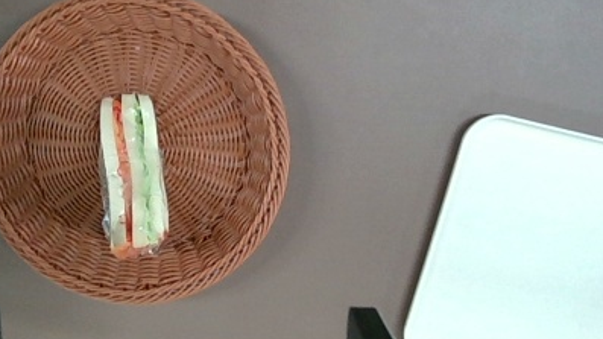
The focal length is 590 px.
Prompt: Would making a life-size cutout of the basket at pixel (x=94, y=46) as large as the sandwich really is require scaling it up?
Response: no

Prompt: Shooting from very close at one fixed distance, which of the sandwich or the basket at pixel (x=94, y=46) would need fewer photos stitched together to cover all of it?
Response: the sandwich

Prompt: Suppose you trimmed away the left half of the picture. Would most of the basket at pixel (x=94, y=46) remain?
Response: no

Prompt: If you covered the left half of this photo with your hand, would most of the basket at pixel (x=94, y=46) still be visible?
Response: no

